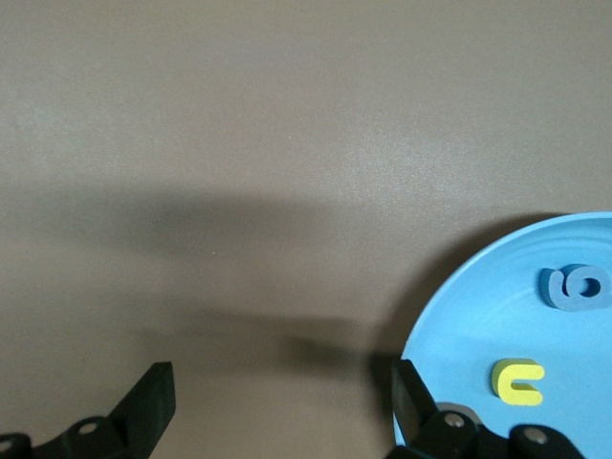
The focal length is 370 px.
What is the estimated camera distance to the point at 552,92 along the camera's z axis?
194 millimetres

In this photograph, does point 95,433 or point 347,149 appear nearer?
point 95,433

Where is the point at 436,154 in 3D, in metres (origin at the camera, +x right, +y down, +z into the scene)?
(0.069, -0.041, 0.197)

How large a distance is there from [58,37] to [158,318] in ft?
0.531

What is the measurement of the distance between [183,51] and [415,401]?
7.78 inches

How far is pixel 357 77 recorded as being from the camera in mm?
195

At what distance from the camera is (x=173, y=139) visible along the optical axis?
20.0cm

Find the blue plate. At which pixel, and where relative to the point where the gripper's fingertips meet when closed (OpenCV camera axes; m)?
(459, 326), offset (0.092, -0.009, 0.033)

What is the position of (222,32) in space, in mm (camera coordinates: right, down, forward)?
(-46, -106, 195)

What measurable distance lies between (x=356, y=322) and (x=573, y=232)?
120 mm

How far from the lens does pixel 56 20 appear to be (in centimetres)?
19.6

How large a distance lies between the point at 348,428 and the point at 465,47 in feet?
0.718

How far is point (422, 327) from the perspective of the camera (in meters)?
0.180

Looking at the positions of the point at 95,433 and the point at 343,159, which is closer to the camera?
the point at 95,433

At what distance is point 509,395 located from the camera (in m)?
0.196

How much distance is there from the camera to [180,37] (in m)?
0.196

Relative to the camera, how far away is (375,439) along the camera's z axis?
210 mm
